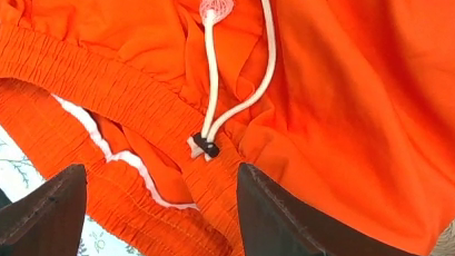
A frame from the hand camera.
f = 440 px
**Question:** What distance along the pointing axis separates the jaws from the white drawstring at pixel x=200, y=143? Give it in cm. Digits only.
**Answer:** 10.1

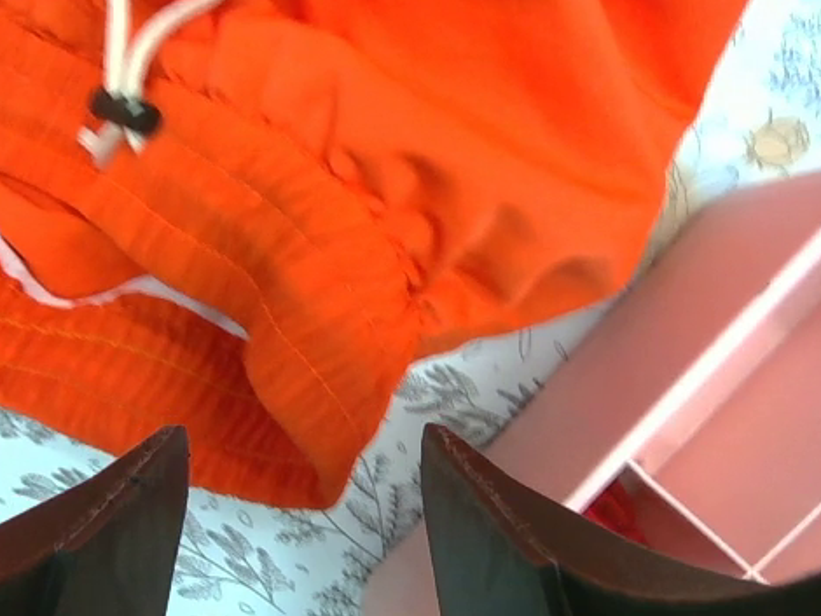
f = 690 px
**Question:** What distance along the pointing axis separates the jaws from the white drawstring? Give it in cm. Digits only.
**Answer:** 9.7

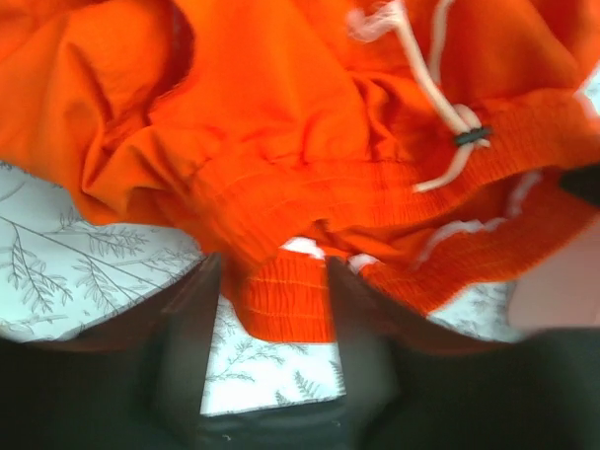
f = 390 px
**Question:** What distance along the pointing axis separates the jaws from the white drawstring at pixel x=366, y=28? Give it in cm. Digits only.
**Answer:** 15.7

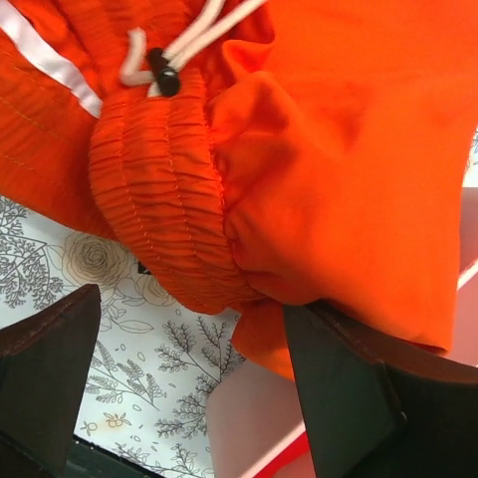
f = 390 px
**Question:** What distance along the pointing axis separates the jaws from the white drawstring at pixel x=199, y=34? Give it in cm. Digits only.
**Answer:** 5.9

